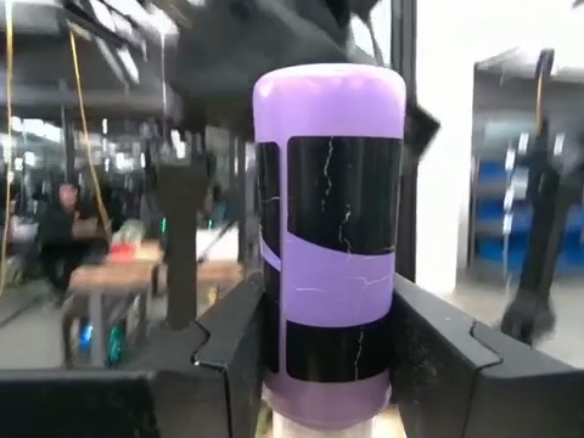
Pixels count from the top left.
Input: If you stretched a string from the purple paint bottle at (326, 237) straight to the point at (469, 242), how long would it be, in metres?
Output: About 5.572 metres.
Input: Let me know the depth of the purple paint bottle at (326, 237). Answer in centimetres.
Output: About 7.9 centimetres.
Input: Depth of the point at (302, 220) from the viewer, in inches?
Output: About 3.1 inches.
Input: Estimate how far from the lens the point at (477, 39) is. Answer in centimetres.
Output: About 367.5 centimetres.
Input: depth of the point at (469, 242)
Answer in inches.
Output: About 202.4 inches.
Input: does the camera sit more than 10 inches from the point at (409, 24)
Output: Yes.
